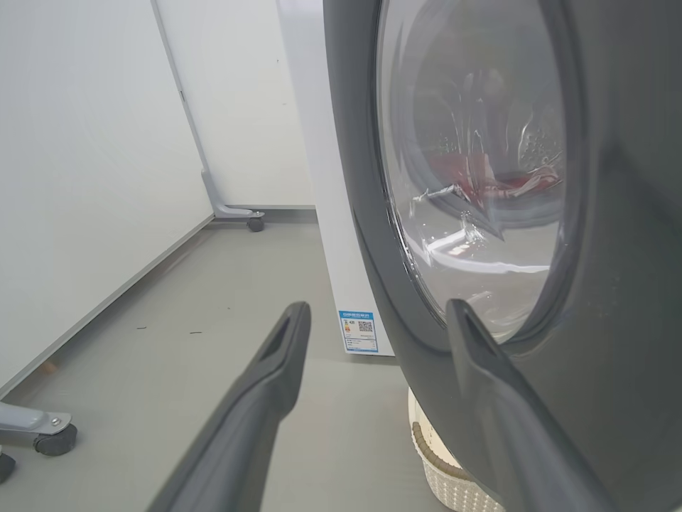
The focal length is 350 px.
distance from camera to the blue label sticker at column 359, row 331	63.3 centimetres
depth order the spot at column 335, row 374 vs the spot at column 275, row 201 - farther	the spot at column 275, row 201
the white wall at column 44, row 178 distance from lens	74.1 centimetres
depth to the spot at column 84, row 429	66.3 centimetres
